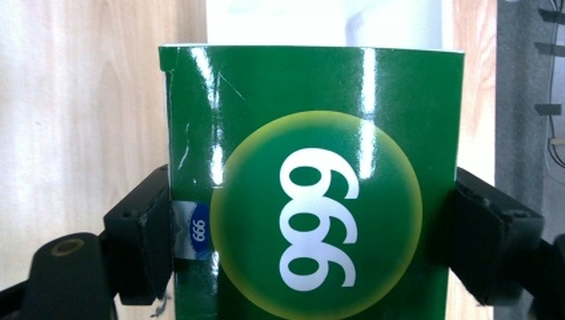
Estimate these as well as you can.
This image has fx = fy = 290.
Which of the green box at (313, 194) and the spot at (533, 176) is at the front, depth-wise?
the green box at (313, 194)
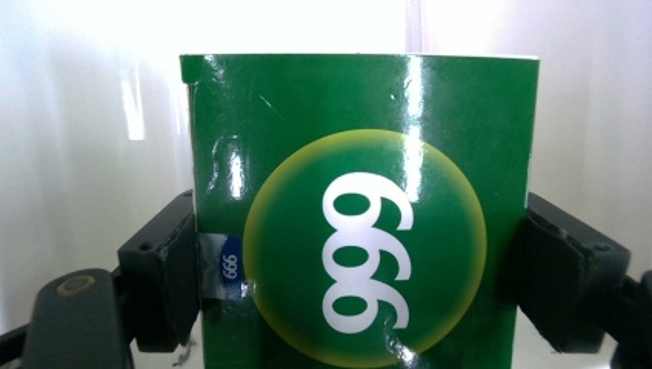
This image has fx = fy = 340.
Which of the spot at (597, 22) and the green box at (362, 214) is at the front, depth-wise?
the green box at (362, 214)
